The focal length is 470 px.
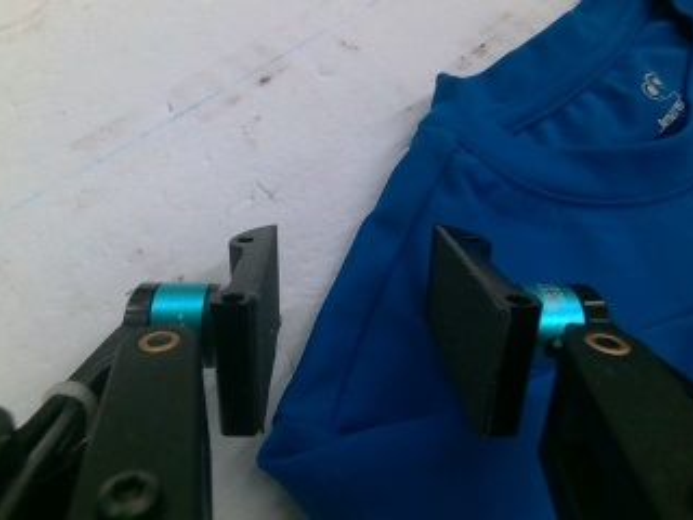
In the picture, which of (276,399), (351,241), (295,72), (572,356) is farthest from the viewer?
(295,72)

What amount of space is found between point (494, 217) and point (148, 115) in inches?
3.95

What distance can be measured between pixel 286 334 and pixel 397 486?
0.130 feet

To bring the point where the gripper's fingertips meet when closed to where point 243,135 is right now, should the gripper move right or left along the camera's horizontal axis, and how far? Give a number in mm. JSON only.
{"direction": "left", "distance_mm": 31}

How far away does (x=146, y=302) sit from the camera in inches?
3.11

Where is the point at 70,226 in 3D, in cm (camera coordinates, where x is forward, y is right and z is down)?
(11.2, -6.9, -0.8)

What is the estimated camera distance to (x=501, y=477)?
0.09m

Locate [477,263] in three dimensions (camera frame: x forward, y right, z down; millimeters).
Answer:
(86, 23, 1)

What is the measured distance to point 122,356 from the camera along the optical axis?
0.209 feet

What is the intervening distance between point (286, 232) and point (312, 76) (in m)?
0.06

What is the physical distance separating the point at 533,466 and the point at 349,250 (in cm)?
5.9

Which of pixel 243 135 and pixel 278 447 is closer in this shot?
pixel 278 447

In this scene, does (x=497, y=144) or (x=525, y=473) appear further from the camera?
(x=497, y=144)

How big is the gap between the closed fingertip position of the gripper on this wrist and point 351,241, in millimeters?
15

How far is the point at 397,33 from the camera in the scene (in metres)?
0.16

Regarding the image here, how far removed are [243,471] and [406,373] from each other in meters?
0.04

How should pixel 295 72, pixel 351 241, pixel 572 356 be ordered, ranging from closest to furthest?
pixel 572 356, pixel 351 241, pixel 295 72

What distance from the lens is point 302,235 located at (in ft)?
0.40

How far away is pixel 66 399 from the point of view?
6.2 centimetres

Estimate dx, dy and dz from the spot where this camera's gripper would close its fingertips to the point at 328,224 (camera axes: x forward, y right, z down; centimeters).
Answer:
(1.0, -0.7, -1.7)

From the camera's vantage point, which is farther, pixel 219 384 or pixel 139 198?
pixel 139 198

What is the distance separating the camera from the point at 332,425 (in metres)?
0.10

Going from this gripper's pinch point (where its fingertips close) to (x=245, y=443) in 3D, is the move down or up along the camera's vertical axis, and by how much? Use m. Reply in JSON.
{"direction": "down", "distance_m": 0.030}

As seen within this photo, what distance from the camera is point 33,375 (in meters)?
0.10

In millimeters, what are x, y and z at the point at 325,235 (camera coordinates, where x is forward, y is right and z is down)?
(122, -6, -6)

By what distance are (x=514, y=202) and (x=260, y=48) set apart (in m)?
0.09

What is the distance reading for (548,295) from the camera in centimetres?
8.4
